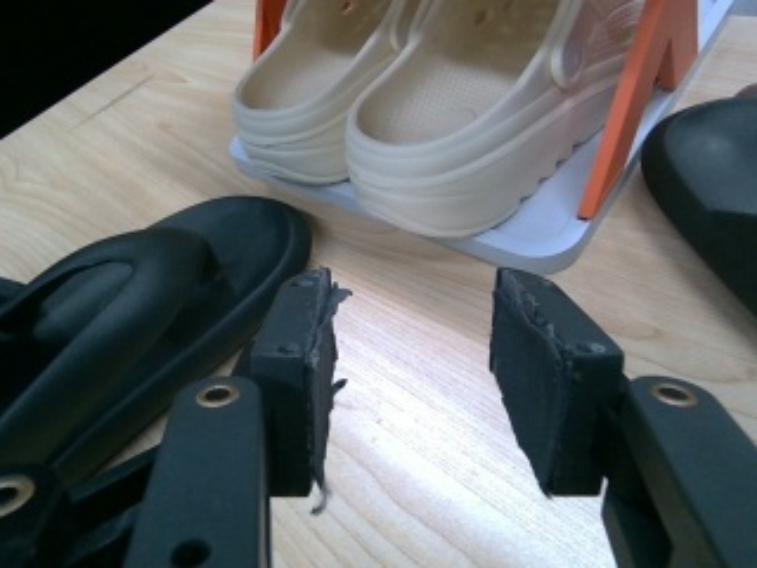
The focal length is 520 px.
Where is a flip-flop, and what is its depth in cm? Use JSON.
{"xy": [145, 308], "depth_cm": 21.0}
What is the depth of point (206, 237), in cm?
28.3
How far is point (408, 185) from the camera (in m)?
0.22
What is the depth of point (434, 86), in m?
0.27
